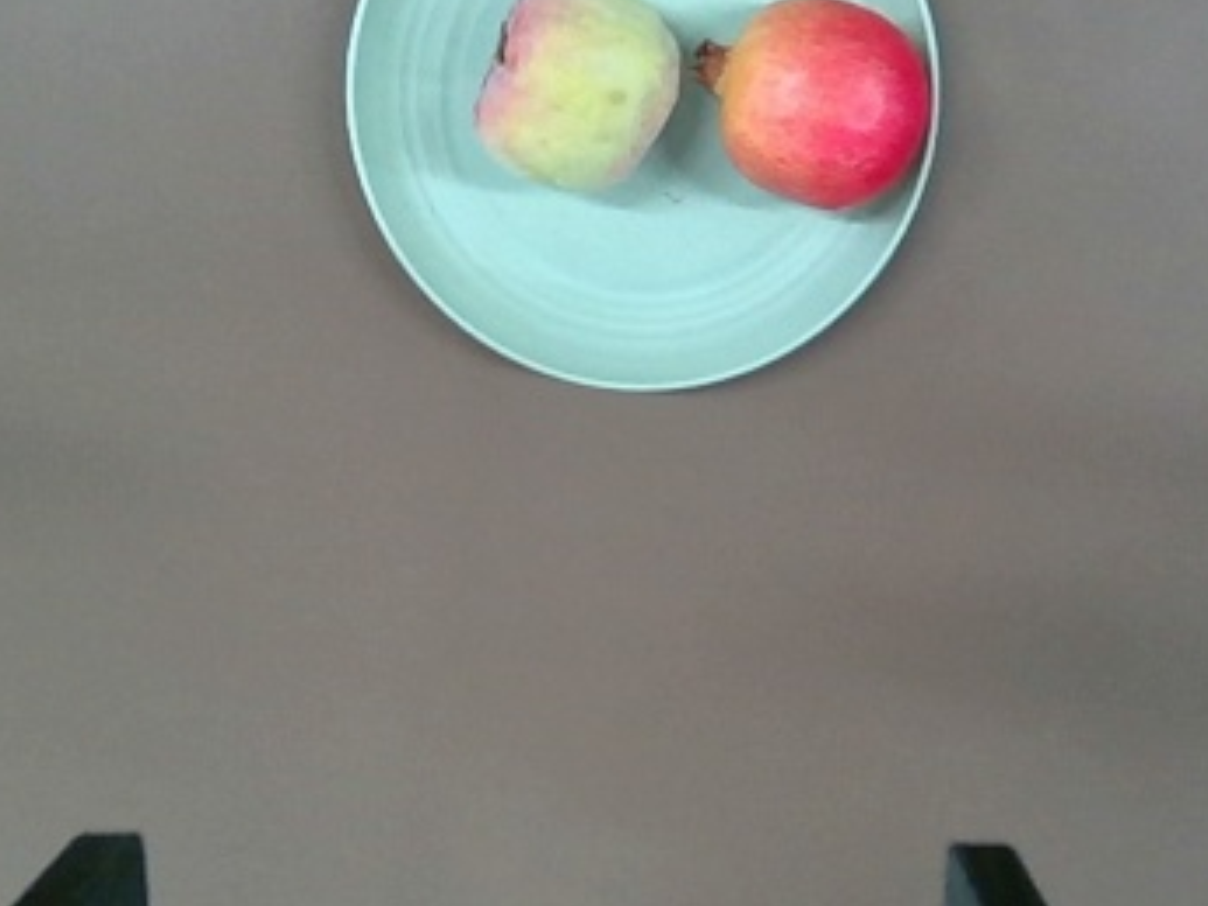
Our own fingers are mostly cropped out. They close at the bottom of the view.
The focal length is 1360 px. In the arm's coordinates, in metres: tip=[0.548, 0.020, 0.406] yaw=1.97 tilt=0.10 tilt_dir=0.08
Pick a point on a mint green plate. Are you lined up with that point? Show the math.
Mint green plate: pixel (684, 278)
Spot straight below the gripper: (645, 318)
Offset right in the picture: about 0.015 m
Offset up in the picture: about 0.015 m
Picture right, in the arm's axes = (cos(yaw), sin(yaw)) = (cos(1.97), sin(1.97)) = (-0.389, 0.921)
Picture up, in the arm's axes = (-sin(yaw), cos(yaw)) = (-0.921, -0.389)
Move = offset right * picture right + offset up * picture up = 0.015 * (-0.389, 0.921) + 0.015 * (-0.921, -0.389) = (-0.020, 0.008) m
Goal = tip + move = (0.548, 0.020) + (-0.020, 0.008) = (0.528, 0.028) m
Distance to move = sqrt((-0.020)^2 + 0.008^2) = 0.022 m
Lined up (within 0.02 m)? 0.022 >= 0.02, so no
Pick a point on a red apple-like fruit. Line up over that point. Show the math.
Red apple-like fruit: pixel (824, 85)
Spot straight below the gripper: (645, 318)
Offset right in the picture: about 0.066 m
Offset up in the picture: about 0.092 m
Picture right, in the arm's axes = (cos(yaw), sin(yaw)) = (cos(1.97), sin(1.97)) = (-0.389, 0.921)
Picture up, in the arm's axes = (-sin(yaw), cos(yaw)) = (-0.921, -0.389)
Move = offset right * picture right + offset up * picture up = 0.066 * (-0.389, 0.921) + 0.092 * (-0.921, -0.389) = (-0.110, 0.025) m
Goal = tip + move = (0.548, 0.020) + (-0.110, 0.025) = (0.438, 0.045) m
Distance to move = sqrt((-0.110)^2 + 0.025^2) = 0.113 m
Already lined up (within 0.02 m)? 0.113 >= 0.02, so no
